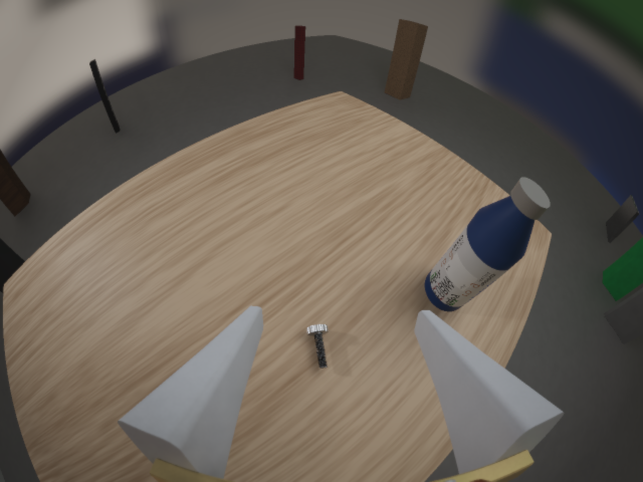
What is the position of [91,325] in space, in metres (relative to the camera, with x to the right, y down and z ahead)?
(-0.268, 0.099, 0.197)

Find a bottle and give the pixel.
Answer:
[486, 247]

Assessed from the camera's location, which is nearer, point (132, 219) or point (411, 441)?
point (411, 441)

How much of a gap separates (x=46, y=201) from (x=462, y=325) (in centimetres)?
269.4

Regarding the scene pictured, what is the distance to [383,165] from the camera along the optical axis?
376 millimetres

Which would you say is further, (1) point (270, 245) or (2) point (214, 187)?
(2) point (214, 187)

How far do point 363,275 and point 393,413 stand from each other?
0.472 ft

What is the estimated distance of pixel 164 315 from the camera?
22.0 centimetres

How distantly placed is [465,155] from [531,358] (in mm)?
1539

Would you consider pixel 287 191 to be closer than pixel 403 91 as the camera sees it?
Yes

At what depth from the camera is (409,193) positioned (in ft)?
1.127

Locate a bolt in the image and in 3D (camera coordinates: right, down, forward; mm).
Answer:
[317, 334], at (-3, 83, 213)

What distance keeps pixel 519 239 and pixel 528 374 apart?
4.018 feet

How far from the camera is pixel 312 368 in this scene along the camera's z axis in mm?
207

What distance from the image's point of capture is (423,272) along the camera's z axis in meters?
0.270

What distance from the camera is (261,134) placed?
0.409m

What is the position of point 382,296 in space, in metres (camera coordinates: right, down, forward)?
(0.063, 0.057, 0.251)

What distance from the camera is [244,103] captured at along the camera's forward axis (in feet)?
6.348

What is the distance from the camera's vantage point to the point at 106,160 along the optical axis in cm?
147.5
